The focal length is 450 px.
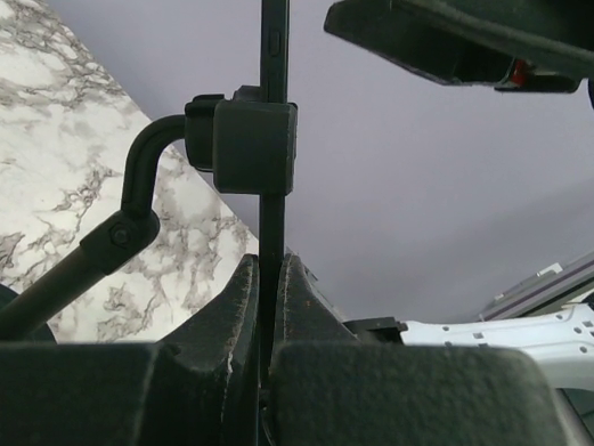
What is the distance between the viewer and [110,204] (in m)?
0.414

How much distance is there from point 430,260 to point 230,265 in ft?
1.037

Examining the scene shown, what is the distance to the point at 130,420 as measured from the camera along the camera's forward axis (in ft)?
0.114

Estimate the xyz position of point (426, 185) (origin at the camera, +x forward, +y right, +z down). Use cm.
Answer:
(62.9, 18.3, -5.3)

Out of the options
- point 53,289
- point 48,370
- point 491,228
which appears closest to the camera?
point 48,370

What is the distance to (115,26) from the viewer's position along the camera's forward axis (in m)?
0.558

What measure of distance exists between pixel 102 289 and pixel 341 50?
39.8 cm

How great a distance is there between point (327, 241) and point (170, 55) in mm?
341

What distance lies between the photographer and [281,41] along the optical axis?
12.3 cm

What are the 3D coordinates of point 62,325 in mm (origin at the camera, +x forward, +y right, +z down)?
(303, -160, 70)

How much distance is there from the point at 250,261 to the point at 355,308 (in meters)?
0.618

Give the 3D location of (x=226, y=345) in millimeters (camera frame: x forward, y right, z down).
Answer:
(77, -12, 21)

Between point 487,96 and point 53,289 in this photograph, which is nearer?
point 53,289

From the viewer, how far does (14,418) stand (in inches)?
1.21

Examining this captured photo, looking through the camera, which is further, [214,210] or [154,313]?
[214,210]

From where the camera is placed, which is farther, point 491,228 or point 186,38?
point 491,228

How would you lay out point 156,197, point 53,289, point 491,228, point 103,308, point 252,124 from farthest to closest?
1. point 491,228
2. point 156,197
3. point 103,308
4. point 53,289
5. point 252,124

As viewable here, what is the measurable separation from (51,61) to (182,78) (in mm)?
163

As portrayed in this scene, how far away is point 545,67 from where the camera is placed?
15.0 centimetres

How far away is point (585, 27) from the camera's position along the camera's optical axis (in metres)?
0.145

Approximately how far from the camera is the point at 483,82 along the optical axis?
0.697 feet

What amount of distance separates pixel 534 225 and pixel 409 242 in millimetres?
178

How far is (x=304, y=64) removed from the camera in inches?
22.32
